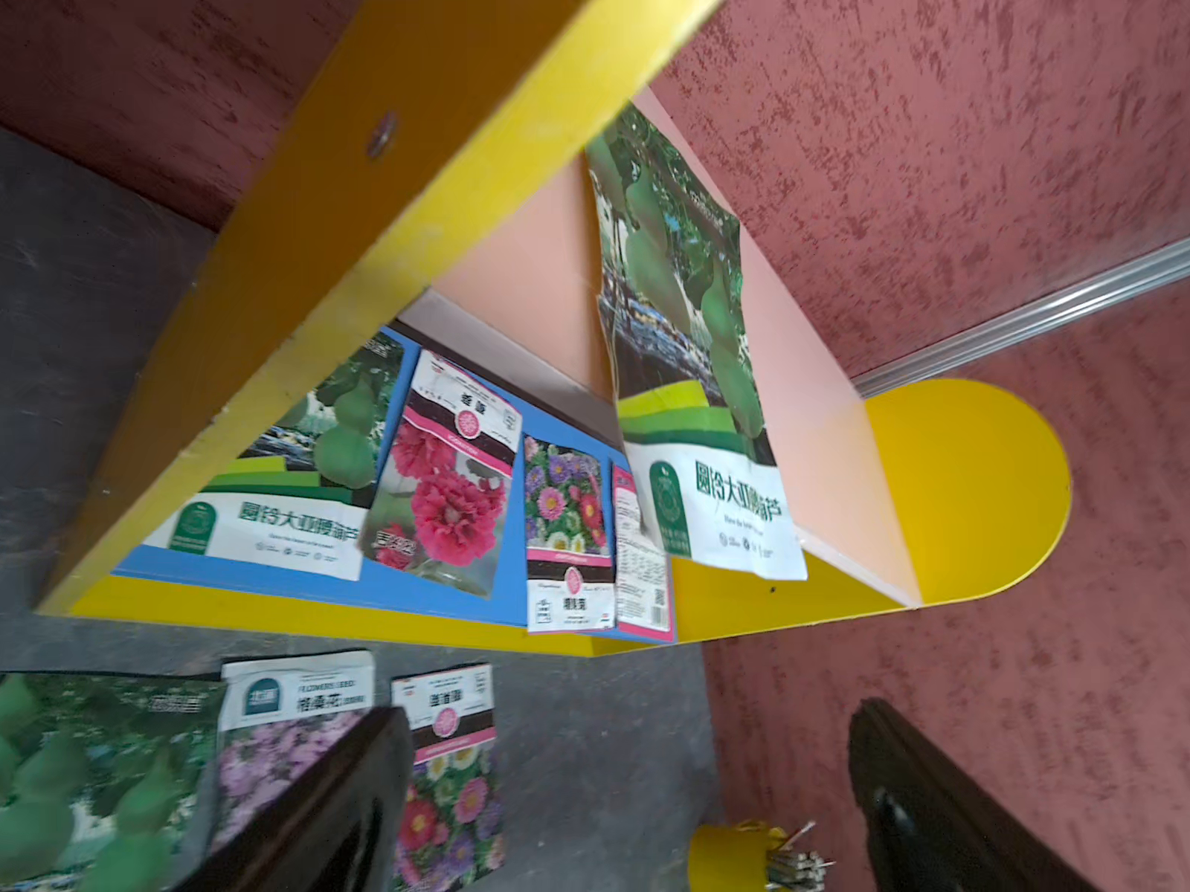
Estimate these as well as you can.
- Check whether the width of the hollyhock bag seen at (433, 531) is under 45 mm. Answer yes or no.
- no
- how long is the hollyhock bag seen at (433, 531)
- around 168 mm
